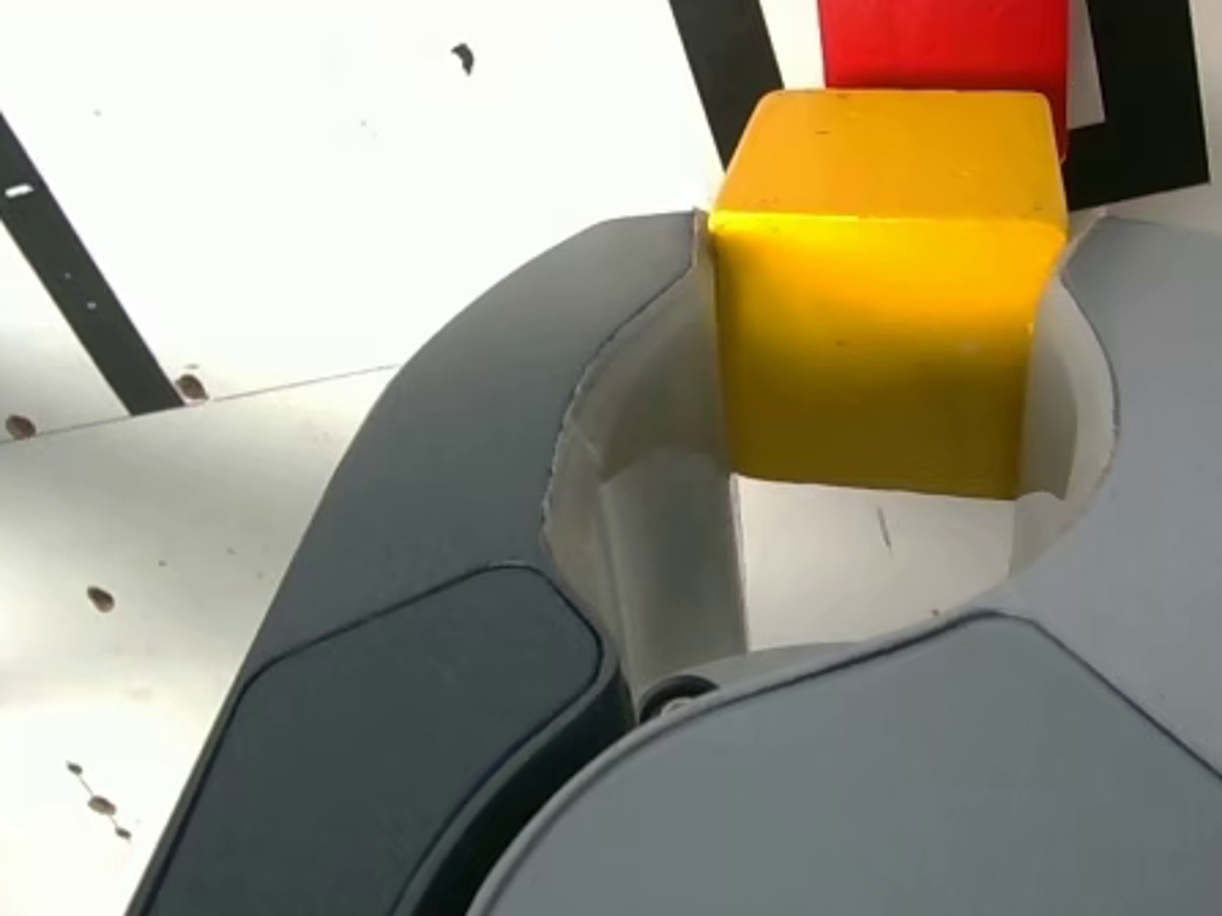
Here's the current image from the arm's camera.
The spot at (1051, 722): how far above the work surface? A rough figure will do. 18 cm
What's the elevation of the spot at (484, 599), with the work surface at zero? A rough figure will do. 17 cm
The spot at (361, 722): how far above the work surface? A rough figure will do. 18 cm
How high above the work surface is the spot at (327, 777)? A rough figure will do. 18 cm
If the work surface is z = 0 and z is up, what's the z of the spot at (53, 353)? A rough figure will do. 0 cm
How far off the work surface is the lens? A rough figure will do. 22 cm
